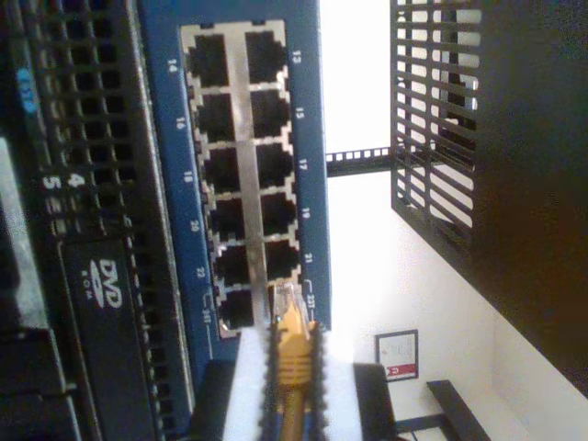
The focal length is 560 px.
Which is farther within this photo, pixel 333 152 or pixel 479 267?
pixel 333 152

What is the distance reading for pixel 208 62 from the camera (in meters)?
0.14

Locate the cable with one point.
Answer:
(292, 353)

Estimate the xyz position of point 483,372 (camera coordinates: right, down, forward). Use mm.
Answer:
(1181, 994, 3640)

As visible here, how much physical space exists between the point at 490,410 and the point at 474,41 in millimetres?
3559

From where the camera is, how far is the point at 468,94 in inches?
15.79

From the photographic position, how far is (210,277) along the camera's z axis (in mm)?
160

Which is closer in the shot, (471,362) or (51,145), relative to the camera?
(51,145)

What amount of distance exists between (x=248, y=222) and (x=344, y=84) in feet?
2.84

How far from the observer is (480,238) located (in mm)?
405

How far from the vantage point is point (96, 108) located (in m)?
0.13

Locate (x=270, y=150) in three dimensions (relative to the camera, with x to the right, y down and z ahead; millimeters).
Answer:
(-8, -19, 152)

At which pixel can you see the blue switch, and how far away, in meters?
[308, 175], 0.156 meters

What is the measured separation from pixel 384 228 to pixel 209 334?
2.81 meters

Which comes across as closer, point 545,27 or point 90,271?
point 90,271

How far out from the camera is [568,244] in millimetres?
303

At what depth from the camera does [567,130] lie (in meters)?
0.29

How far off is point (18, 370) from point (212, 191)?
2.67 inches

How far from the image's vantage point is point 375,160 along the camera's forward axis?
0.94 meters
